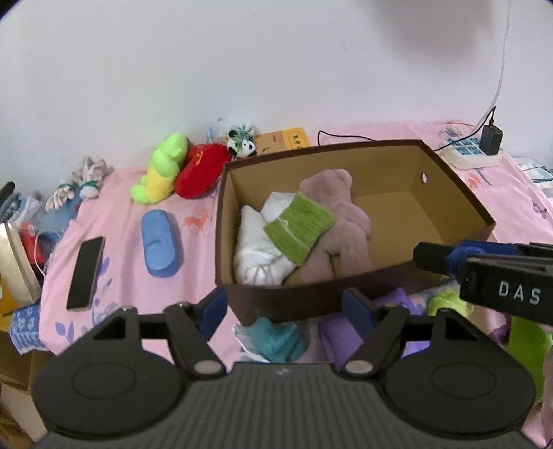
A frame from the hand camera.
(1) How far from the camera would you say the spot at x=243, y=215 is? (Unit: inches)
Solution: 14.6 in
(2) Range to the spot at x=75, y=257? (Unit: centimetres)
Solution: 41.7 cm
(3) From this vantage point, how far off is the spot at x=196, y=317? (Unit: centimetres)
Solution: 10.0 cm
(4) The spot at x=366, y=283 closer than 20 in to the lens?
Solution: yes
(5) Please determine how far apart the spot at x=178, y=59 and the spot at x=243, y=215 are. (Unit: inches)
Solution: 15.9 in
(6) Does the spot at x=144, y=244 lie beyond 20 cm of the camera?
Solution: yes
